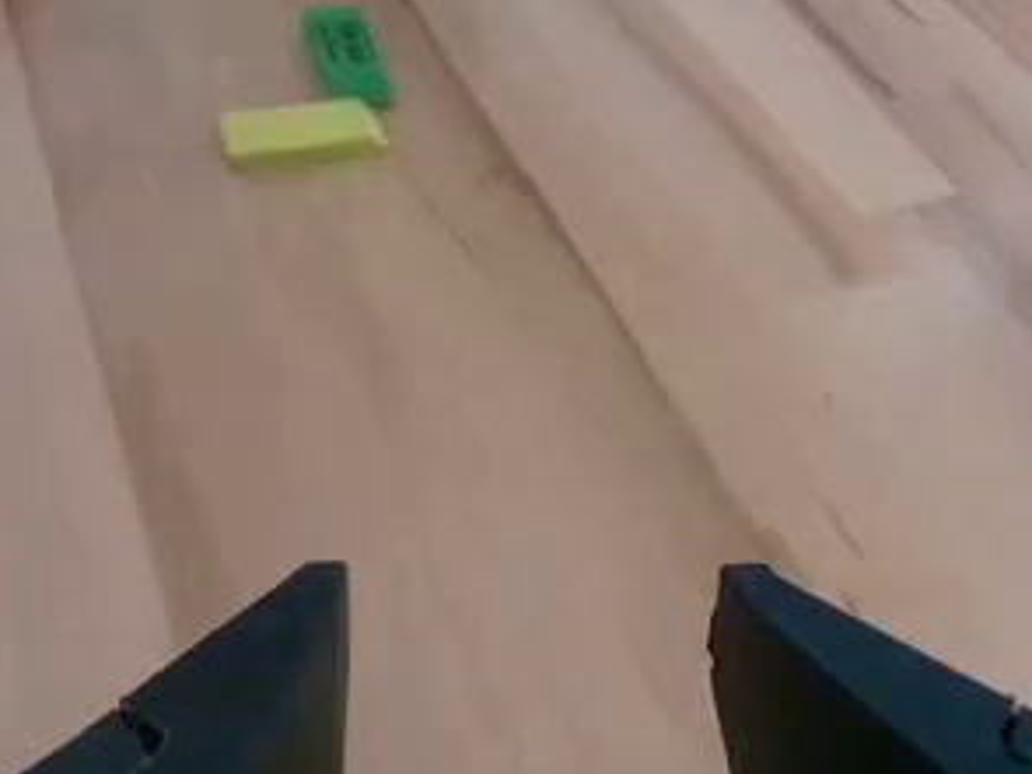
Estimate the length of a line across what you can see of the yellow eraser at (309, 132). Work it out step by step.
True span ≈ 4.7 cm
Opposite edges: (226, 141), (379, 125)
Span in pixels = sqrt((379 - 226)^2 + (141 - 125)^2) = 154 px
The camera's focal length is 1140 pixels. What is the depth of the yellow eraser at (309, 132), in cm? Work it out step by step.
Distance from the camera = focal length * true span / span in pixels = 1140 * 4.7 / 154 = 34.8 cm
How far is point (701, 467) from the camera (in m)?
0.29
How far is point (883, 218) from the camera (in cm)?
35.5
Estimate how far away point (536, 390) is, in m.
0.30
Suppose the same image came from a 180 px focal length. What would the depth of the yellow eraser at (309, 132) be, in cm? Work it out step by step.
Distance from the camera = focal length * true span / span in pixels = 180 * 4.7 / 154 = 5.5 cm
